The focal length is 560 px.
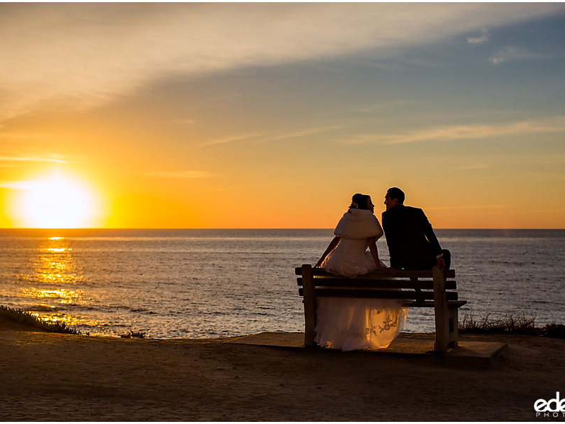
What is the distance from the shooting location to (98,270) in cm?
6879

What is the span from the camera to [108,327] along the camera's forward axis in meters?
26.2

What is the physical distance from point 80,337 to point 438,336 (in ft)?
20.4

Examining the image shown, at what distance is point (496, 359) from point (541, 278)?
54.0 m

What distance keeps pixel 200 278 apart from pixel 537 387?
50.0 meters

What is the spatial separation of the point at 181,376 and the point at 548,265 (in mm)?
75999

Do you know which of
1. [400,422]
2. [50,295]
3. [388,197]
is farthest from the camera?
[50,295]

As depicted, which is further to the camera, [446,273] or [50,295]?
[50,295]

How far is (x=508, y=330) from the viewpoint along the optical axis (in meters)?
11.8

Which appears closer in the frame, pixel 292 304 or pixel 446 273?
pixel 446 273

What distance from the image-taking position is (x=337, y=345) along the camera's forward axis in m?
8.60

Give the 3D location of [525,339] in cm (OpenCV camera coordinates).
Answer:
(458, 241, 1062)

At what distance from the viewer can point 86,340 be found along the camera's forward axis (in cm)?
954

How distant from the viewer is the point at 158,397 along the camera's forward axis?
6.28m

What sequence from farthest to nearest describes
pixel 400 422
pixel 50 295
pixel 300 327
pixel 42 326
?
pixel 50 295 > pixel 300 327 > pixel 42 326 > pixel 400 422

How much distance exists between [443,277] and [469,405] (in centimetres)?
215

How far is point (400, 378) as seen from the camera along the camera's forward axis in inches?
284

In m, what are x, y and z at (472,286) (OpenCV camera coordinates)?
(16.33, 6.43, 48.40)

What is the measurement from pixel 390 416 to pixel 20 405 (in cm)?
379

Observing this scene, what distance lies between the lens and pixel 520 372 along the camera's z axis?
777 centimetres

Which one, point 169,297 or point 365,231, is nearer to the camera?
point 365,231

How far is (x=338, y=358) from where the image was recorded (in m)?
8.15

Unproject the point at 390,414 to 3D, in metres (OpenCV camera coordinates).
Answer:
(1.12, 2.09, 5.79)
